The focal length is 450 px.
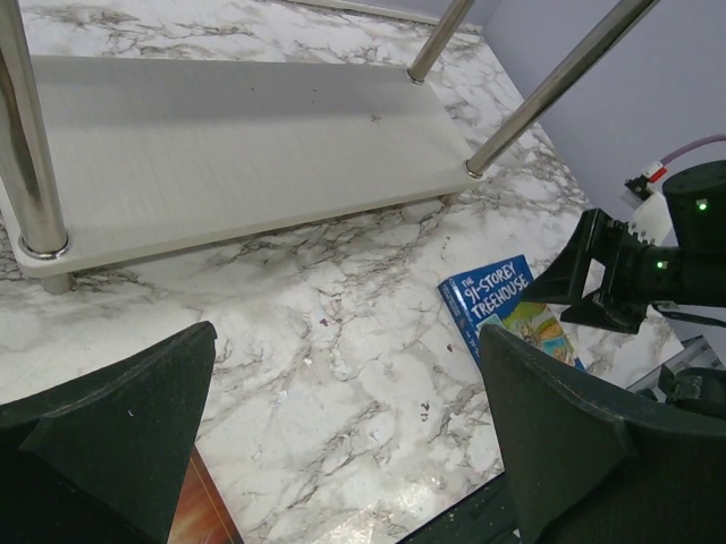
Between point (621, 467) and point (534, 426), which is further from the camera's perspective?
point (534, 426)

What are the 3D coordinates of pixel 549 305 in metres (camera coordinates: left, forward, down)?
(-0.240, 0.581, 0.037)

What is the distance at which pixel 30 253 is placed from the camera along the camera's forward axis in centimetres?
30.1

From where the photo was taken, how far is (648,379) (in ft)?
2.103

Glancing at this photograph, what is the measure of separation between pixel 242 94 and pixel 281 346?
26.1 cm

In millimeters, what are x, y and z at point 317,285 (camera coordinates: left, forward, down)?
(52, 469, 8)

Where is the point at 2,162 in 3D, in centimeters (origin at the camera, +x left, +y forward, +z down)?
(19.5, 23.5, -6.1)

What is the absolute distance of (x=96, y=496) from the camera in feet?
0.273

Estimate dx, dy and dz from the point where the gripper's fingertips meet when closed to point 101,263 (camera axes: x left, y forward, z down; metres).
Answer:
(0.192, 0.182, -0.029)

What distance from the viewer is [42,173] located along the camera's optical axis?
24.9 cm

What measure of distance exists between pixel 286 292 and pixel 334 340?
0.068 meters

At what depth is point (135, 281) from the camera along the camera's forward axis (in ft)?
1.276

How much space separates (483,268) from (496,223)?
12.4cm

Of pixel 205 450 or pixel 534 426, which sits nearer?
pixel 534 426

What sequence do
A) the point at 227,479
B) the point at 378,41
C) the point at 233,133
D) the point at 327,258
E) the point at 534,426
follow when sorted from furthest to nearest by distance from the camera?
the point at 378,41 → the point at 327,258 → the point at 233,133 → the point at 227,479 → the point at 534,426

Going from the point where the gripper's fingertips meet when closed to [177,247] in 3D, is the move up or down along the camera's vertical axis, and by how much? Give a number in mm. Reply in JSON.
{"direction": "up", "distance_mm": 43}

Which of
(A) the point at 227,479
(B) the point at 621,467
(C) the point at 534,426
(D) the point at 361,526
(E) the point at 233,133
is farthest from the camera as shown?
(E) the point at 233,133

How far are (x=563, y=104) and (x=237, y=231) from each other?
28.48 inches

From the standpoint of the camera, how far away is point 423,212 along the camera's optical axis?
0.592 meters

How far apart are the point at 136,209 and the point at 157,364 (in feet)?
0.942

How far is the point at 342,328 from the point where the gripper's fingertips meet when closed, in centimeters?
31.2

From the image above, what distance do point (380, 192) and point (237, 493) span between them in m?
0.316

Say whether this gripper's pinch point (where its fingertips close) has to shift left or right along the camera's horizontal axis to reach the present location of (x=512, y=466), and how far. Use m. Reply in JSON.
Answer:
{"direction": "right", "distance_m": 0.045}

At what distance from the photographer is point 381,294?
0.501m

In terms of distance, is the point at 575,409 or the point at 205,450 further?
the point at 205,450

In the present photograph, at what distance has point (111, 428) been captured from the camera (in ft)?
0.289

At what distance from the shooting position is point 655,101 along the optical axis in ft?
2.346
